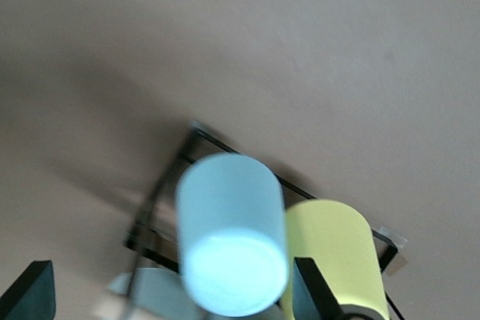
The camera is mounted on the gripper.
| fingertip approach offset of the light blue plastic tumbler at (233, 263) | 5.4 cm |
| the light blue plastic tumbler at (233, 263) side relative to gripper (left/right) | right |
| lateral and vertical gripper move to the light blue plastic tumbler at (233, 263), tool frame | right 2.8 cm, down 2.4 cm |
